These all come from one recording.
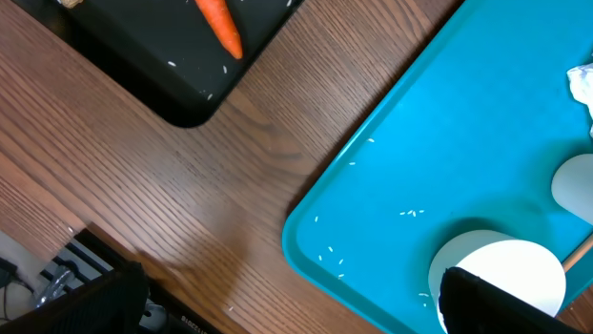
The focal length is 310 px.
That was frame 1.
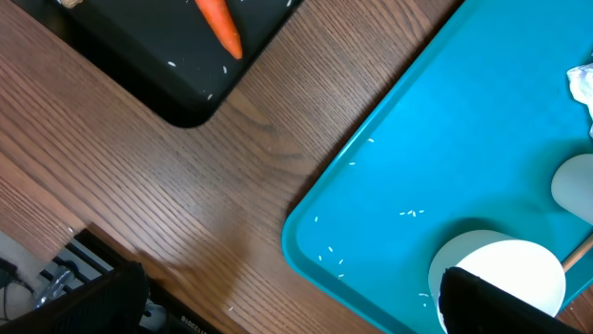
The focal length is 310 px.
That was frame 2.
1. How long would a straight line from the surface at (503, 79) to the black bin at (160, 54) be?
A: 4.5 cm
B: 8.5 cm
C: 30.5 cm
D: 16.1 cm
C
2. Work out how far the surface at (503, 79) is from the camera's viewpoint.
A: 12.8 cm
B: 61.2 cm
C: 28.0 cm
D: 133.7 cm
C
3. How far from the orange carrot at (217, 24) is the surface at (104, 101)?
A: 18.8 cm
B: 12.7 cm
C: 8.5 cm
B
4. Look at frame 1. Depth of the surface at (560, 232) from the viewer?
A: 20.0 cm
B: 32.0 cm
B
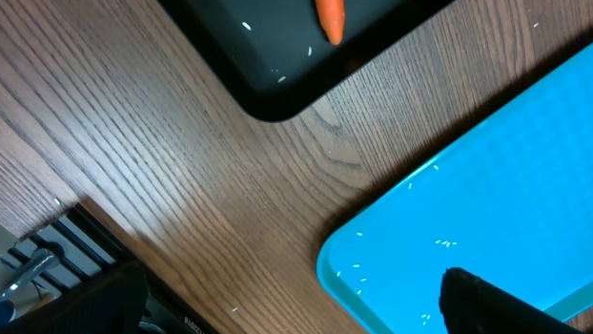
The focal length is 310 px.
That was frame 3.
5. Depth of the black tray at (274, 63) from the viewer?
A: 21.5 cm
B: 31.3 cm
A
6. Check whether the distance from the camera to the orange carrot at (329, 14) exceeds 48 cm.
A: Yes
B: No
B
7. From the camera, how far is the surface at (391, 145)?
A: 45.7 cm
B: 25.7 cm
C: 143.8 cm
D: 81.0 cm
B
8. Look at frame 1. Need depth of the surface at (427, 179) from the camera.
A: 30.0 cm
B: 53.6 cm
A
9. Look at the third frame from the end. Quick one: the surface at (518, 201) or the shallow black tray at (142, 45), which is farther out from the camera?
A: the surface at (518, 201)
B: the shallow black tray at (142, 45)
A
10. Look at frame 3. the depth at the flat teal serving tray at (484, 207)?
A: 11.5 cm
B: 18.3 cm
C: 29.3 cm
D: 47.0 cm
C
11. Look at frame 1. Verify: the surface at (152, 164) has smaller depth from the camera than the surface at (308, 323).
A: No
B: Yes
B
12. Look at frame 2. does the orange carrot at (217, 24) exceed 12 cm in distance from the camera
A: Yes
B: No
A
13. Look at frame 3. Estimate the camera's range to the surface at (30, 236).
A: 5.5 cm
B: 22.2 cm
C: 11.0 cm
B
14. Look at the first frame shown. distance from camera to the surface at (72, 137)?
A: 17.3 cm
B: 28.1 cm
B
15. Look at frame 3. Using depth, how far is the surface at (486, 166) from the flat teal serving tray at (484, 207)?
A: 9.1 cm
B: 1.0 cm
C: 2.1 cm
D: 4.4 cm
D
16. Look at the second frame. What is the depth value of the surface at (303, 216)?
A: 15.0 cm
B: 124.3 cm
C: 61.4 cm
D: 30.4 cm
D
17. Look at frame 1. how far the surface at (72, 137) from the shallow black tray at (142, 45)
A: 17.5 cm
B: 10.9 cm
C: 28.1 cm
B
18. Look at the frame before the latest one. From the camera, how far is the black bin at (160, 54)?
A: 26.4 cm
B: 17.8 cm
A
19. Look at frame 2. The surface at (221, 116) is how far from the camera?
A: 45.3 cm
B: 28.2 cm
B
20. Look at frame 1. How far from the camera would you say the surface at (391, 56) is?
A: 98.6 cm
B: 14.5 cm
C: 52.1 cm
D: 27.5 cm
D
